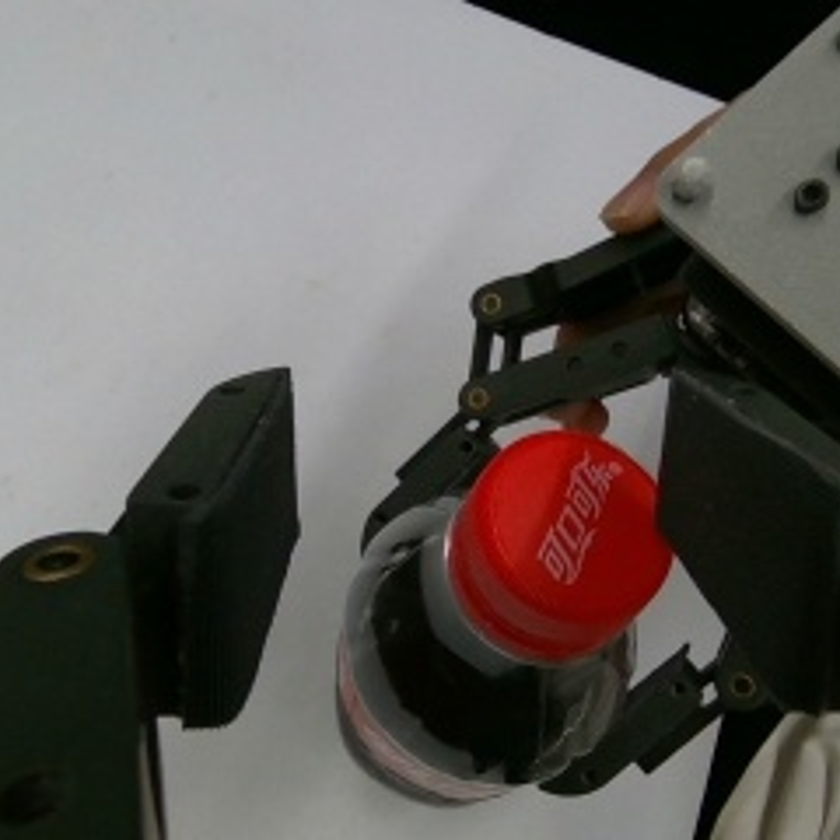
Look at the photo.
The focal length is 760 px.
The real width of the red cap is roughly 3.8 cm.
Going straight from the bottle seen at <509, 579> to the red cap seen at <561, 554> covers 0.9 cm.
